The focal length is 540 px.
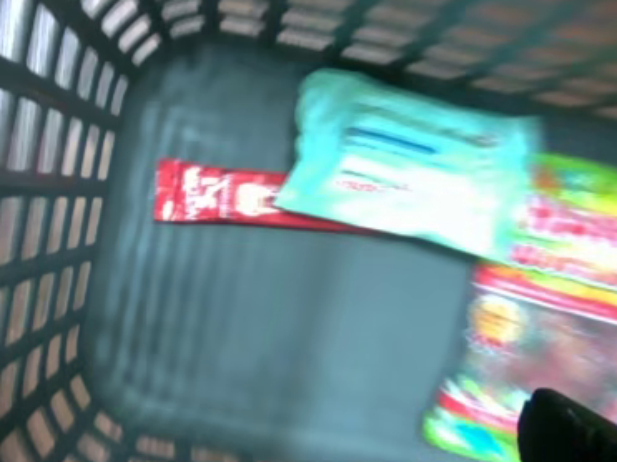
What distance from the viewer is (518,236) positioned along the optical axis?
0.308m

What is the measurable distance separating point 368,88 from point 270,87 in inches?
2.22

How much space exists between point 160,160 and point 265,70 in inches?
3.11

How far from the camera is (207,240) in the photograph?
30.9 centimetres

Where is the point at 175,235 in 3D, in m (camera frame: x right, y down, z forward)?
(-0.078, 0.002, 0.307)

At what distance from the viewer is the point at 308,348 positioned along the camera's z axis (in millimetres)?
318

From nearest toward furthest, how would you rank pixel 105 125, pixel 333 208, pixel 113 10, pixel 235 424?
pixel 113 10 → pixel 105 125 → pixel 333 208 → pixel 235 424

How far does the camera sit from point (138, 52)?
0.275 meters

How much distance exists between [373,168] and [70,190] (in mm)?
154

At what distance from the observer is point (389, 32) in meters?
0.259

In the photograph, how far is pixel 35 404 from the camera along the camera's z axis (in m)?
0.233

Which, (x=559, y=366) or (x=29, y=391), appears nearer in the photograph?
(x=29, y=391)

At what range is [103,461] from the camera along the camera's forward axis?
0.256m

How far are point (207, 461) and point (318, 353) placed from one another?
0.283 ft

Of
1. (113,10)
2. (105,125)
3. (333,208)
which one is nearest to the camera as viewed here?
(113,10)

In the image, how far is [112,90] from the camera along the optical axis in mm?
264

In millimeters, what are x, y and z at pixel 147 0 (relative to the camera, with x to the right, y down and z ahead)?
(-75, -107, 243)

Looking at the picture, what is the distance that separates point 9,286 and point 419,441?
9.58 inches

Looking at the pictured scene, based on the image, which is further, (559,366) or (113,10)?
(559,366)

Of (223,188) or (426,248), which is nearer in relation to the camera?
(223,188)

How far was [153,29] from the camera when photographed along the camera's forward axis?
0.891 feet

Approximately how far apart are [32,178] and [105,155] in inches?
2.97

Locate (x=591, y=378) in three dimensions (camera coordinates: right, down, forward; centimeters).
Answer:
(15.6, 8.2, 31.5)
